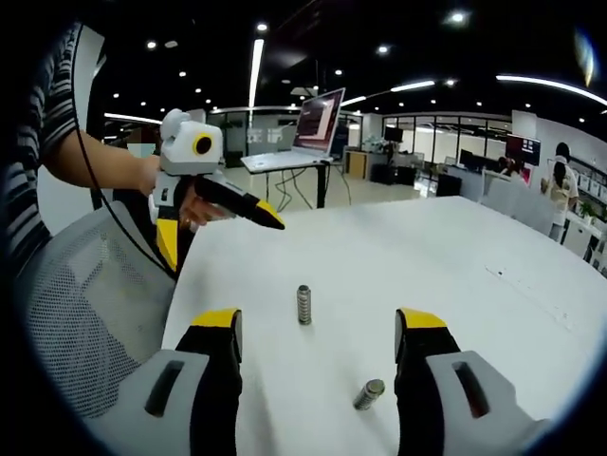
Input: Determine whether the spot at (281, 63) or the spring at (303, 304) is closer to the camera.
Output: The spring at (303, 304).
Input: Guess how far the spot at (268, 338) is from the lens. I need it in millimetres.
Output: 206 mm.
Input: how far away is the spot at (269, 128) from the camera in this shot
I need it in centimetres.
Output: 505.6 cm.
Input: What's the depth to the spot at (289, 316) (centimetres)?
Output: 24.1 cm.
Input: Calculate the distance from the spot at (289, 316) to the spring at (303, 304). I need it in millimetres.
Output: 41 mm.
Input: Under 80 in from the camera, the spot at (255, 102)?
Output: No.
